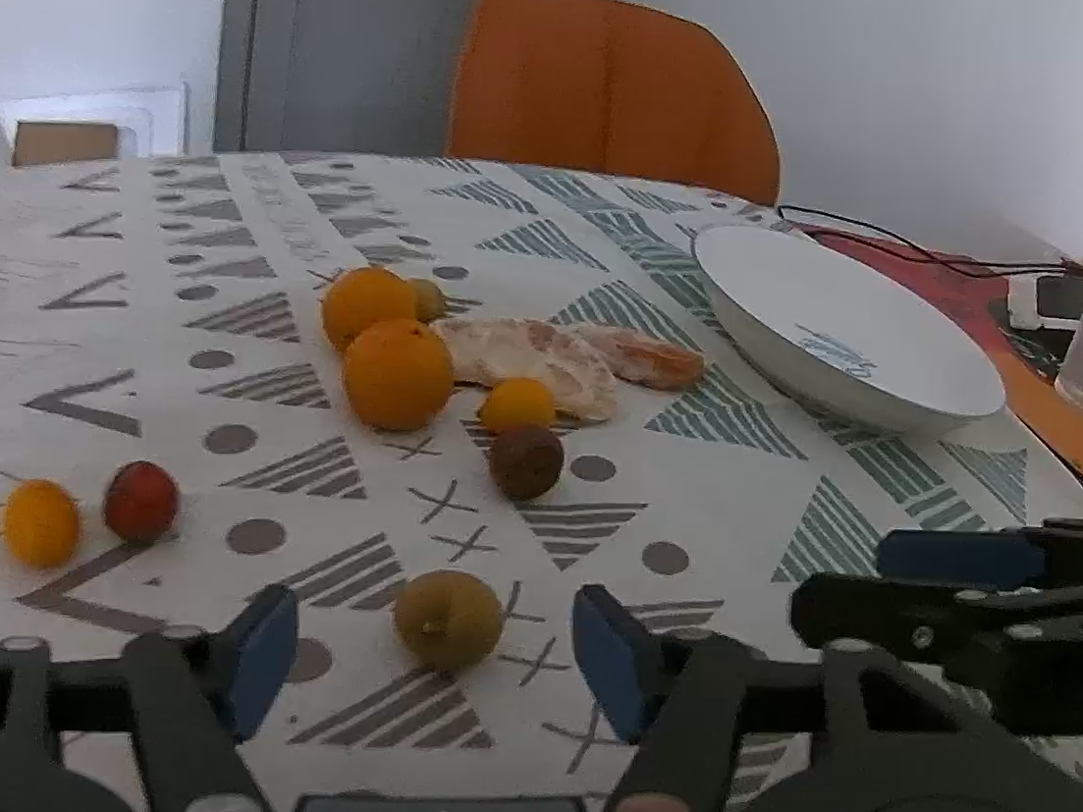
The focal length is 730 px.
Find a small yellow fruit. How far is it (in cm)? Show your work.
Position in the image: (516, 406)
Opposite edges: (479, 409), (554, 400)
Span in pixels = sqrt((554 - 479)^2 + (409 - 400)^2) = 76 px
Physical span: about 2.9 cm
Distance = focal length * physical span / span in pixels = 730 * 2.9 / 76 = 27.9 cm
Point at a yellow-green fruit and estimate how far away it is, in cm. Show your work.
Position in the image: (448, 618)
Opposite edges: (401, 641), (499, 599)
Span in pixels = sqrt((499 - 401)^2 + (641 - 599)^2) = 107 px
Physical span: about 2.8 cm
Distance = focal length * physical span / span in pixels = 730 * 2.8 / 107 = 19.1 cm
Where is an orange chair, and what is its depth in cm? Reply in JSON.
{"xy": [608, 86], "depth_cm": 83.0}
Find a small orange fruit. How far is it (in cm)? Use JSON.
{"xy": [39, 520], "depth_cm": 18.0}
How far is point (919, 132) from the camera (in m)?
0.859
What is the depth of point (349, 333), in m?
0.285
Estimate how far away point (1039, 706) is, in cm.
9.1
